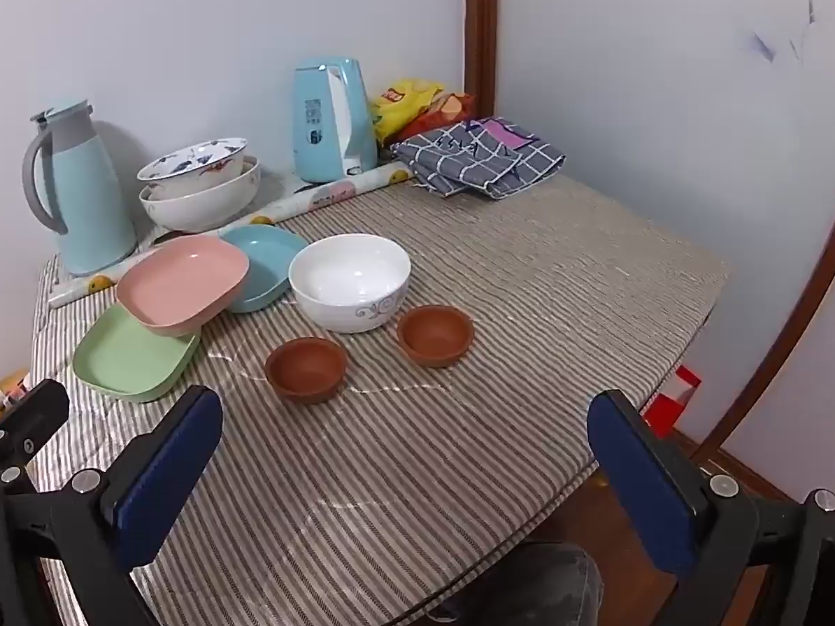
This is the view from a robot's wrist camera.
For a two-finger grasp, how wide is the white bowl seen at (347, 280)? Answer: 11.7 centimetres.
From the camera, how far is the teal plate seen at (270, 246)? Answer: 54.1 centimetres.
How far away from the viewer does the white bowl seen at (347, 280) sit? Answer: 46.6 centimetres.
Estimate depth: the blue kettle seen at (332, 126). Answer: 65.3 centimetres.
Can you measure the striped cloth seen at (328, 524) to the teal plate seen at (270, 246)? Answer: 36.6 centimetres.
